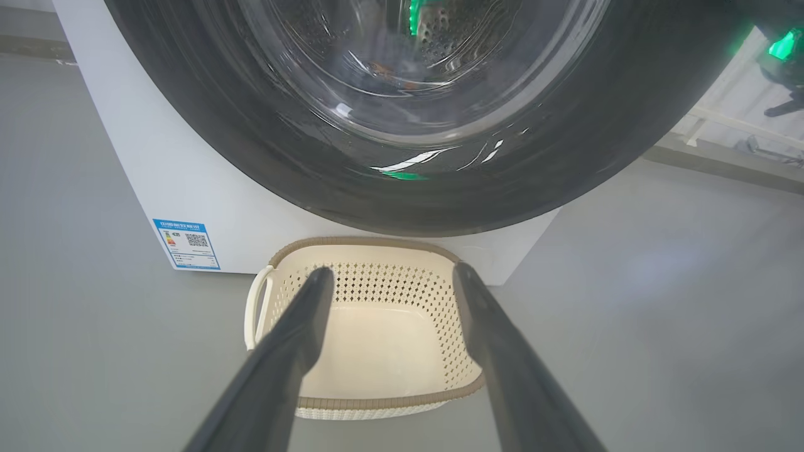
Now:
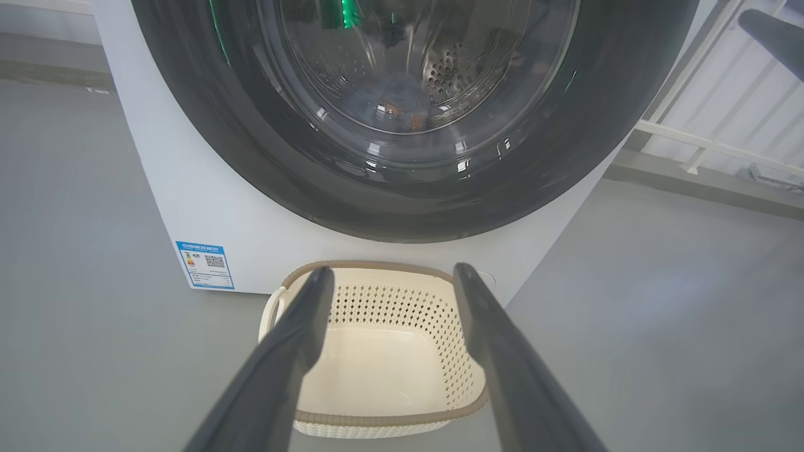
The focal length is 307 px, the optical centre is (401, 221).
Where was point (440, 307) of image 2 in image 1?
[437, 284]
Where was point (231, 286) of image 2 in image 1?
[216, 266]
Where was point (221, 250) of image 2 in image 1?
[202, 227]
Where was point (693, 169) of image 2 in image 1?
[692, 141]
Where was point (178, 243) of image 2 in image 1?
[156, 222]
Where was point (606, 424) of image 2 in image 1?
[606, 398]
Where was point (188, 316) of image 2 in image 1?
[172, 299]
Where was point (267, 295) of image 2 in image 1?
[254, 274]
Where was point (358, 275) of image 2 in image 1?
[351, 252]
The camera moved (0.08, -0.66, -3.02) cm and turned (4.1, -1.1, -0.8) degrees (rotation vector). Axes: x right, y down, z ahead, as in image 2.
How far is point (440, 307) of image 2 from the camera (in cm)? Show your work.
Same point in image 1: (437, 284)
Lens distortion: small
Corrected for the turn = (437, 284) rotated by (-4.1, 1.1, 0.8) degrees = (443, 308)
Shift in x = 443 - 440 = 3 px, too small to triangulate
Depth ≈ 50.5 cm
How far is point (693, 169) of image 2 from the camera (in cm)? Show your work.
Same point in image 1: (692, 141)
Lens distortion: too large to triangulate
Depth ≈ 130.0 cm
